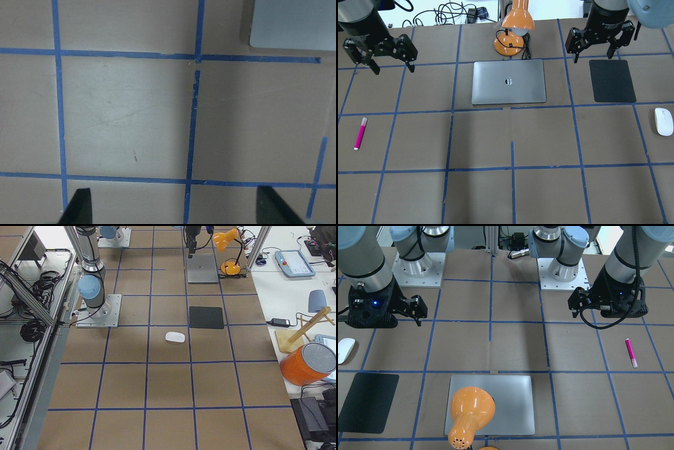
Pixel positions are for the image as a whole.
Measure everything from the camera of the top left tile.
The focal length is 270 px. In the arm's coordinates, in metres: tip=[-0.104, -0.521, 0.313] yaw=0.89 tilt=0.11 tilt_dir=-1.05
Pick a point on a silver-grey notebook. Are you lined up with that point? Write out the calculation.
Silver-grey notebook: pixel (295, 2)
Where the gripper would land: (165, 90)
Gap right in the image ≈ 0.201 m
Gap up in the image ≈ 0.142 m
Image right, in the arm's axes = (cos(yaw), sin(yaw)) = (cos(0.89), sin(0.89)) = (0.629, 0.777)
Image up, in the arm's axes = (-sin(yaw), cos(yaw)) = (-0.777, 0.629)
Move = gap right × image right + gap up × image up = 0.201 × (0.629, 0.777) + 0.142 × (-0.777, 0.629) = (0.016, 0.245) m
New position = tip + move = (-0.104, -0.521) + (0.016, 0.245) = (-0.088, -0.276) m
Length of the move = √(0.016² + 0.245²) = 0.246 m
Lined up (within 0.02 m)? 0.246 ≥ 0.02, so no
